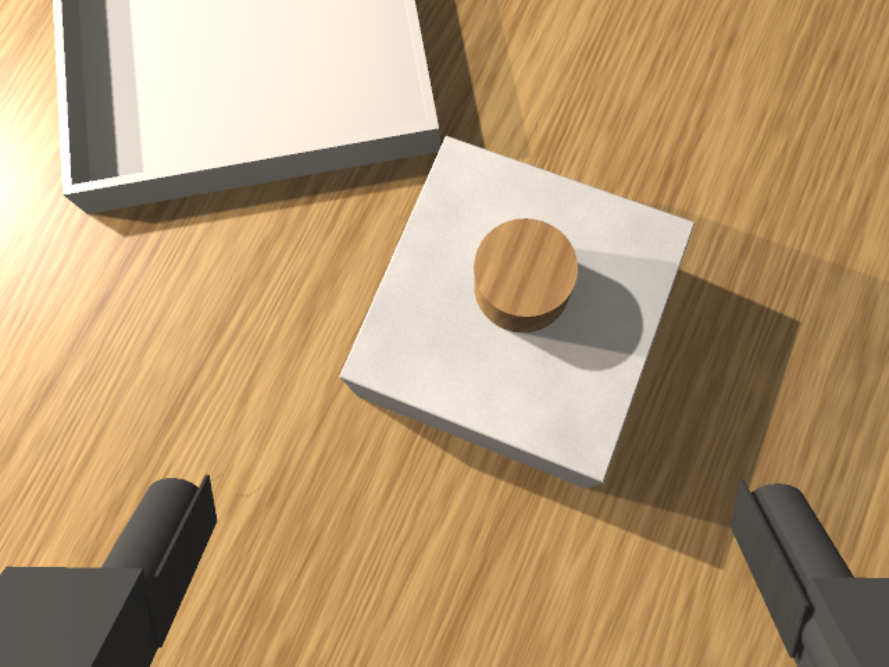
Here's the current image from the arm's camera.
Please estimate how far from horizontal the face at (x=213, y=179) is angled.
approximately 90 deg
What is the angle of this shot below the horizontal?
approximately 76 deg
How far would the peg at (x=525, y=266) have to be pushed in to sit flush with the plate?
approximately 2 cm
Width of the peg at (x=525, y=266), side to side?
approximately 3 cm
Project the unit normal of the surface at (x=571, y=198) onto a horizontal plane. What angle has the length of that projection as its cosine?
approximately 90 deg
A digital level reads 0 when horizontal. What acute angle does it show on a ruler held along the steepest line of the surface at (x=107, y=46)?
approximately 0 deg
